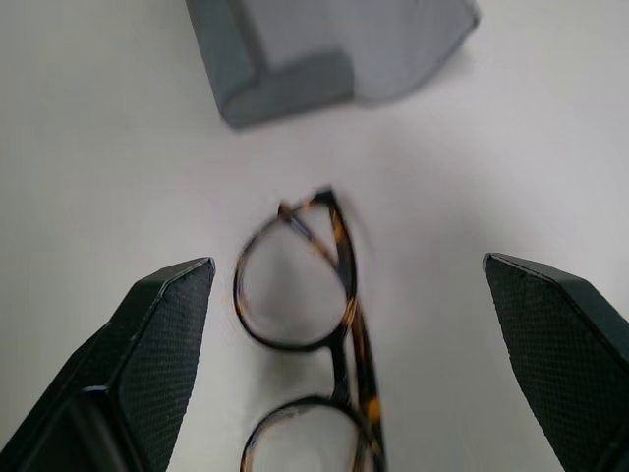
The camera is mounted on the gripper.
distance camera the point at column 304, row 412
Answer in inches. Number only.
5.3
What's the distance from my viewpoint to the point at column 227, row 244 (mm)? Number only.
155
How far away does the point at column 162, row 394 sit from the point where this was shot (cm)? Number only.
6.8
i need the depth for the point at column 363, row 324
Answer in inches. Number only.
5.8
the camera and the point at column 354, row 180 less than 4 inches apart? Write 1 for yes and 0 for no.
0
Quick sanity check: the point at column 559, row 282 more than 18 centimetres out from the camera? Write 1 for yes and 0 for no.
0
